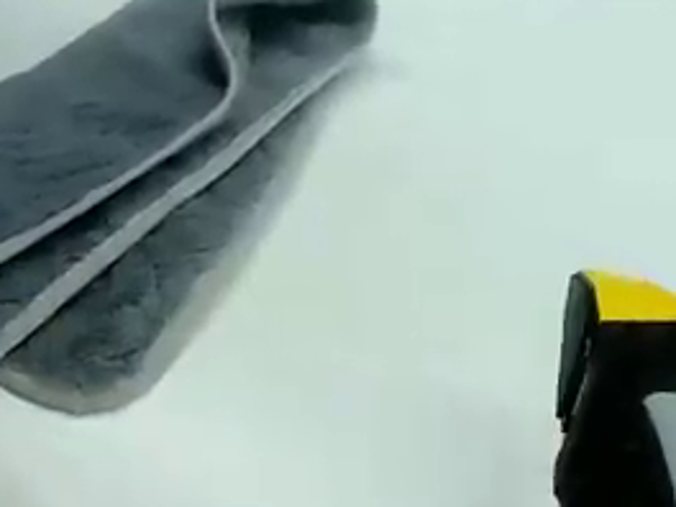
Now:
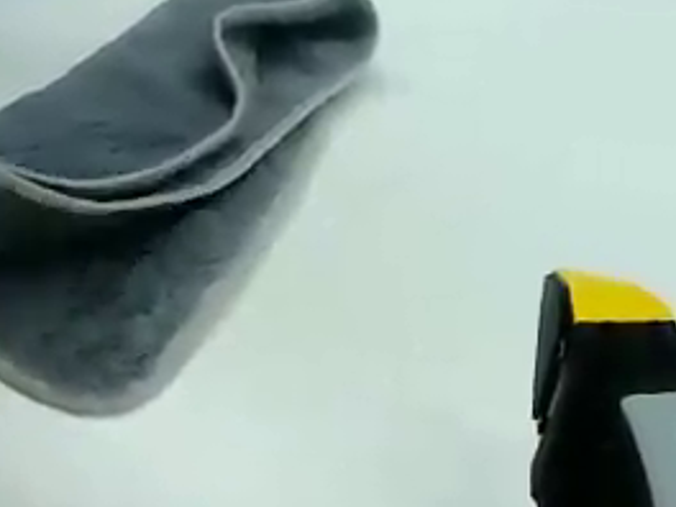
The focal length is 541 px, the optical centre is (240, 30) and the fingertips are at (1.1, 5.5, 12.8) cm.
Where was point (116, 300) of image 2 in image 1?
[102, 291]
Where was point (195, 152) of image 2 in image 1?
[187, 136]
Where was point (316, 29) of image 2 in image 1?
[312, 11]
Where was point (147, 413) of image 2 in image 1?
[134, 411]
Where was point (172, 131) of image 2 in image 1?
[164, 115]
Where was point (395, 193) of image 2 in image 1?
[394, 180]
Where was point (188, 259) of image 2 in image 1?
[177, 248]
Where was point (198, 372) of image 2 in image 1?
[189, 366]
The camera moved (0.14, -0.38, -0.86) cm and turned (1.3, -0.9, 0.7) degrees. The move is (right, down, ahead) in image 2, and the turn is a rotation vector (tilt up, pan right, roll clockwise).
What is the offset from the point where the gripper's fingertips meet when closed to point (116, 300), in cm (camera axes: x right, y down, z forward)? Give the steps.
In image 1: (102, 291)
Lens distortion: too large to triangulate
Estimated depth: about 17.2 cm
Right of the camera: about -4.4 cm
Down from the camera: about 9.7 cm
Offset = (right, down, depth) - fingertips = (-4.4, 9.7, 17.2) - (1.1, 5.5, 12.8) = (-5.5, 4.2, 4.4) cm
Would the fingertips close on that exact spot? no
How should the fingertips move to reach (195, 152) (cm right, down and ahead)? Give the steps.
In image 1: (187, 136)
Lens distortion: small
Corrected for the turn = (187, 136) rotated by (-1.3, 0.9, -0.7) degrees = (197, 149)
Parallax in y = 149 - 152 = -3 px, too small to triangulate
Estimated depth: about 23.7 cm
Right of the camera: about -2.0 cm
Down from the camera: about 5.5 cm
Offset = (right, down, depth) - fingertips = (-2.0, 5.5, 23.7) - (1.1, 5.5, 12.8) = (-3.1, 0.0, 10.9) cm
Would the fingertips close on that exact spot? no
